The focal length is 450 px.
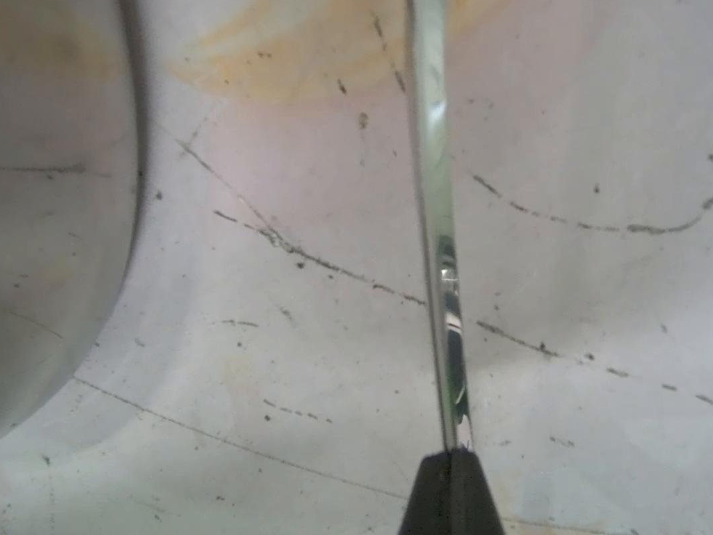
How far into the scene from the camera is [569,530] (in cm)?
12.2

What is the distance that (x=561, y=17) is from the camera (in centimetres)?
7.7

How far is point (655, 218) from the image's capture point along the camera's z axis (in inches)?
3.29

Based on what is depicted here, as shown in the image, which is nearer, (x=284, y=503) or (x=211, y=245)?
(x=211, y=245)

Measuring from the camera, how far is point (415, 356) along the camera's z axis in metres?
0.119

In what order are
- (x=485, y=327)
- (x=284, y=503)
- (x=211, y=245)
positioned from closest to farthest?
(x=485, y=327)
(x=211, y=245)
(x=284, y=503)

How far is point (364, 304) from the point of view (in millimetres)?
119

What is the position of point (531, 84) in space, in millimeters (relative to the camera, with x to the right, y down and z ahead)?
(36, -35, 84)

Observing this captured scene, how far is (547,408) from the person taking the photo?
0.110 metres

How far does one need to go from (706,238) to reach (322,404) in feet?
0.349

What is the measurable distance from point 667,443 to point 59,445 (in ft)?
0.651

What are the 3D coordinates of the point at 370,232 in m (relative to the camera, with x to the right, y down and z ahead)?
(0.004, -0.008, 0.110)

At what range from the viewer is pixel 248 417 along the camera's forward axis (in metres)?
0.150

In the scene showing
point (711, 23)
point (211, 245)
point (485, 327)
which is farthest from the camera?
point (211, 245)

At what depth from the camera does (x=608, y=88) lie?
78mm

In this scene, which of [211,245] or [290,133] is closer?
[290,133]

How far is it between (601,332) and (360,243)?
2.39 inches

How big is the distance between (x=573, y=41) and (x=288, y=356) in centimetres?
10.4

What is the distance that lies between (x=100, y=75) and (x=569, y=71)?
0.330ft

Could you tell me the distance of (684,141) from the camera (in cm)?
7.6

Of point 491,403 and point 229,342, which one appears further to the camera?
point 229,342

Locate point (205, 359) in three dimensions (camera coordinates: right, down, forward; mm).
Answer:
(-42, 24, 147)
